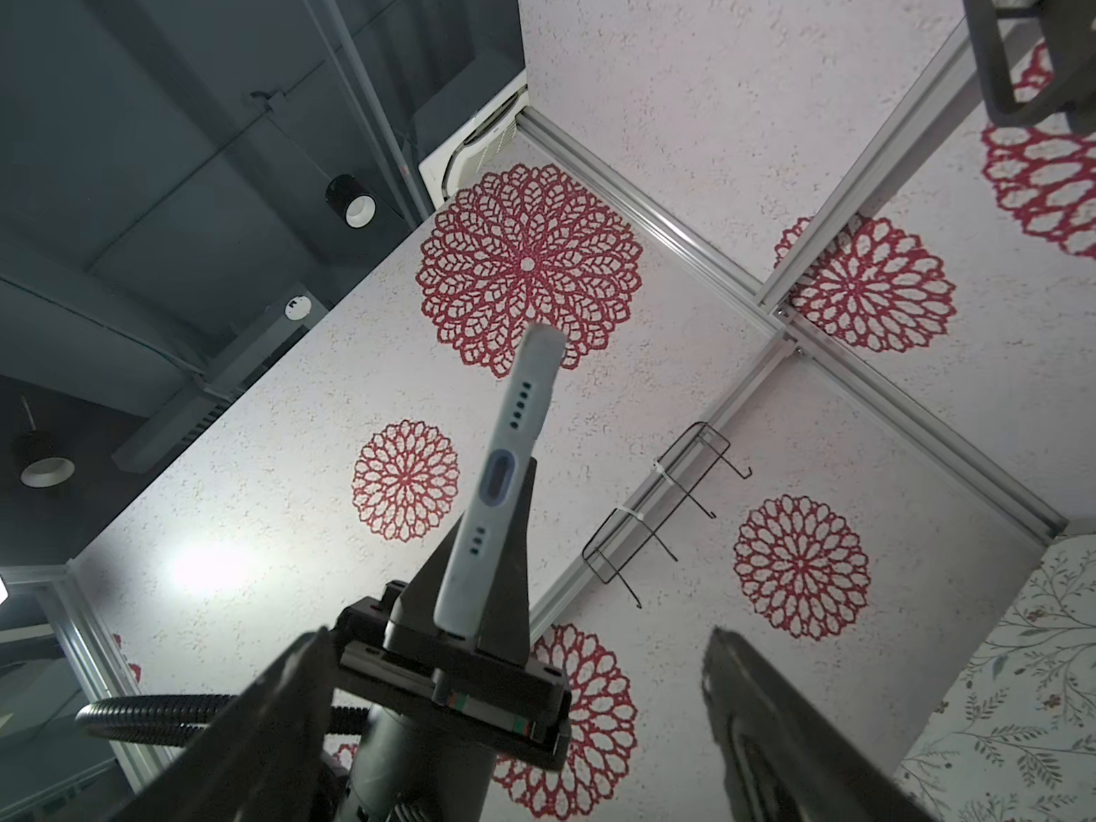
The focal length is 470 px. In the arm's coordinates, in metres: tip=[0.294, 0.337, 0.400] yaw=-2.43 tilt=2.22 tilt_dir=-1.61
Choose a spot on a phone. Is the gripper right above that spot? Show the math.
Phone: at (473, 565)
Where the gripper would land: (517, 658)
Gap right in the picture ≈ 0.003 m
Gap up in the picture ≈ 0.002 m
Picture right, in the arm's axes = (cos(yaw), sin(yaw)) = (cos(-2.43), sin(-2.43)) = (-0.757, -0.653)
Picture up, in the arm's axes = (-sin(yaw), cos(yaw)) = (0.653, -0.757)
Move = gap right × picture right + gap up × picture up = 0.003 × (-0.757, -0.653) + 0.002 × (0.653, -0.757) = (-0.001, -0.003) m
Goal = tip + move = (0.294, 0.337) + (-0.001, -0.003) = (0.293, 0.334) m
Length of the move = √((-0.001)² + (-0.003)²) = 0.003 m
Lined up (within 0.02 m)? 0.003 < 0.02, so yes
